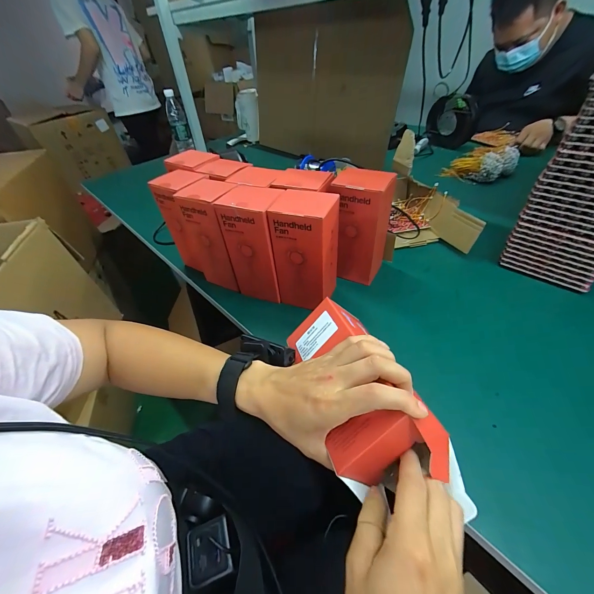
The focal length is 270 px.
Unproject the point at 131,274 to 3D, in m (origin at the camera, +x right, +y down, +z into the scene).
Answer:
(-0.830, -0.114, 1.374)

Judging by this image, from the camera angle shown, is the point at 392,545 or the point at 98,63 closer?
the point at 392,545

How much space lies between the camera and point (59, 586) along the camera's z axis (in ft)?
0.484

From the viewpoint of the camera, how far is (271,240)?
412 mm

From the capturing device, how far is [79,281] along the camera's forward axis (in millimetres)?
839

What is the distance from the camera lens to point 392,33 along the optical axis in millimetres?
679

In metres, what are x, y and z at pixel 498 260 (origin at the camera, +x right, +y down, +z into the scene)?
(0.389, -0.071, 0.526)

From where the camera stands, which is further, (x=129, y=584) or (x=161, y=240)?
(x=161, y=240)

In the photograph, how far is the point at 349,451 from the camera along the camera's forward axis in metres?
0.229

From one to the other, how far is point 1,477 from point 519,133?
4.328ft

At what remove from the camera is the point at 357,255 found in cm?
49.0

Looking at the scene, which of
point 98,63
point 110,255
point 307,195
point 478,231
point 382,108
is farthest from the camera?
point 98,63

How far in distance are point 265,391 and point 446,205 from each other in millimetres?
556

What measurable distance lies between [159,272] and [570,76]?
1773 millimetres

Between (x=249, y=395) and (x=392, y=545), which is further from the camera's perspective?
(x=249, y=395)

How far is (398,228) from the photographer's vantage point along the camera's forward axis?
2.039ft

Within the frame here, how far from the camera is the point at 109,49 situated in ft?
4.480

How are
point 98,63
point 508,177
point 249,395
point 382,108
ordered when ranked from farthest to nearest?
1. point 98,63
2. point 382,108
3. point 508,177
4. point 249,395

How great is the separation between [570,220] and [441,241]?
0.196 metres

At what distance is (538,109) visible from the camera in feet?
3.107

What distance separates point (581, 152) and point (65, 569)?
682 millimetres

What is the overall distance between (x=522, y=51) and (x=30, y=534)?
58.38 inches

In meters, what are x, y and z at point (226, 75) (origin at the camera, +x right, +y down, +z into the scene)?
(-0.450, -1.418, 1.748)
